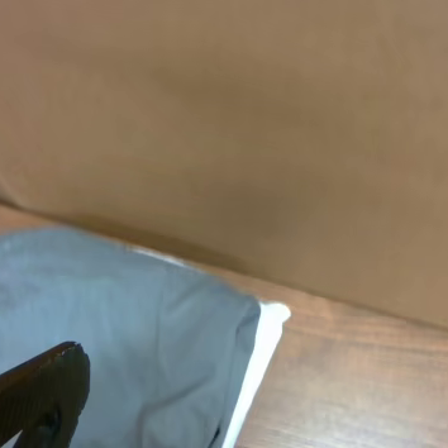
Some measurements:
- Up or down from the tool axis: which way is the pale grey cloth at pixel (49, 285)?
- It's down in the gripper's frame.
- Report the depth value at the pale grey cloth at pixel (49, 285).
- It's 33.1 cm away.
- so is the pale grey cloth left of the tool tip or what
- yes
